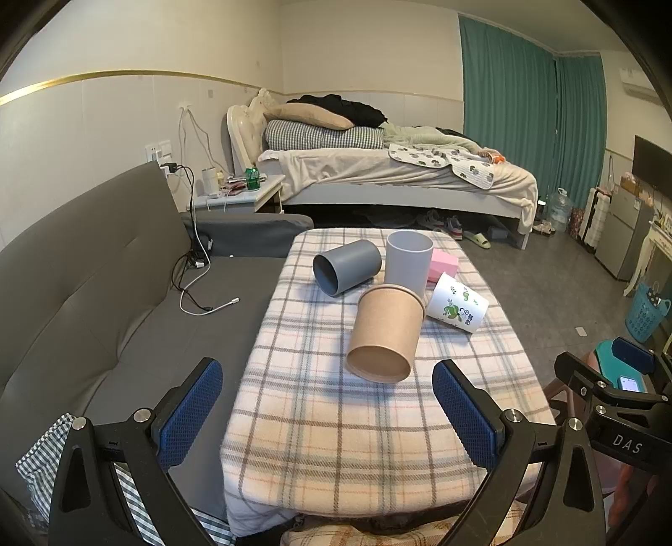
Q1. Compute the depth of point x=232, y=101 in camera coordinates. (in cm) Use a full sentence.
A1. In camera coordinates, point x=232, y=101 has a depth of 135 cm.

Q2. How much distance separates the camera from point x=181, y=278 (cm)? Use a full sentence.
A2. The distance from the camera to point x=181, y=278 is 86 cm.

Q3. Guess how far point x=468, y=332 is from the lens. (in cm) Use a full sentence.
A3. Point x=468, y=332 sits 34 cm from the camera.

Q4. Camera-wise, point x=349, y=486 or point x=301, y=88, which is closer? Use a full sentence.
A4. In this photo, of point x=349, y=486 and point x=301, y=88, the one closer to the camera is point x=349, y=486.

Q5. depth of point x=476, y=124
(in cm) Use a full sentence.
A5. Point x=476, y=124 sits 228 cm from the camera.

